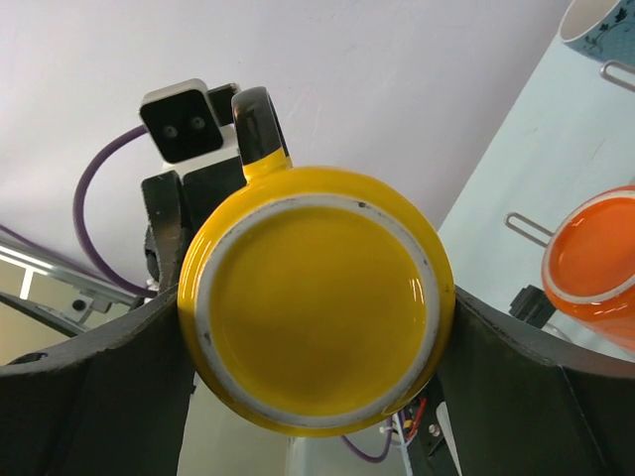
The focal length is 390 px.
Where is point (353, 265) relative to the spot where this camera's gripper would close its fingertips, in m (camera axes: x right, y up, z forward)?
(0.010, 0.010, -0.040)

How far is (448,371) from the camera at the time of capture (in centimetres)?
12.1

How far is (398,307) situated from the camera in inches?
4.39

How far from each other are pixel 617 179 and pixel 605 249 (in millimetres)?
224

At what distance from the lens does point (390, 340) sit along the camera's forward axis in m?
0.11

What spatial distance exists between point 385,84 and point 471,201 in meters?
0.26

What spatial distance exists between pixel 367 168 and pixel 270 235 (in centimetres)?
66.5

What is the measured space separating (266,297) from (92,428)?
5.1 cm

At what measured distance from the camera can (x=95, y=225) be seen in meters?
0.78

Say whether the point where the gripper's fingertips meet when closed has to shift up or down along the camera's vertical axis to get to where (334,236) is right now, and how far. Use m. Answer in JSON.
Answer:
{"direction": "up", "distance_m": 0.018}

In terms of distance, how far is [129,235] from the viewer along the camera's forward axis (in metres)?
0.79

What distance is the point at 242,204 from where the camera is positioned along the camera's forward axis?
0.11m

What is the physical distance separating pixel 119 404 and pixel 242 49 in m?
0.69

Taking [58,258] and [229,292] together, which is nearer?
[229,292]

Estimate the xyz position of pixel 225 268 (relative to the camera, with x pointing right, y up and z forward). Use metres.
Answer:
(-0.027, -0.008, 0.108)

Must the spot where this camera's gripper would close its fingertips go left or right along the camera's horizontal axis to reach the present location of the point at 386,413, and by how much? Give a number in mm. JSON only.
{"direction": "right", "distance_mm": 21}

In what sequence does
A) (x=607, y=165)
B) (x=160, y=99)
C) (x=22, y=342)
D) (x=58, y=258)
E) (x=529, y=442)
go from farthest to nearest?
(x=58, y=258), (x=22, y=342), (x=607, y=165), (x=160, y=99), (x=529, y=442)

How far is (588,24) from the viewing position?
37.2 cm

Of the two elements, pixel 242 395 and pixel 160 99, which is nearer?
pixel 242 395

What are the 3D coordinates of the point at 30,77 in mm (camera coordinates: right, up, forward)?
(-510, 284, 671)

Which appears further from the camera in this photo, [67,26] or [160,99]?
[67,26]

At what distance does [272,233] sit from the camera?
10.7cm

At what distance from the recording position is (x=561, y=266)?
0.23 m

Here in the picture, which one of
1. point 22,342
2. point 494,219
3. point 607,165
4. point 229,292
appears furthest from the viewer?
point 22,342

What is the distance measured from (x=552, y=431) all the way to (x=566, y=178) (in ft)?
1.52

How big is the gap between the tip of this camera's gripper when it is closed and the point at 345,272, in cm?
4.1

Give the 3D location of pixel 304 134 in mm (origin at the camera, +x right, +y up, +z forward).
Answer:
(-33, 197, 723)
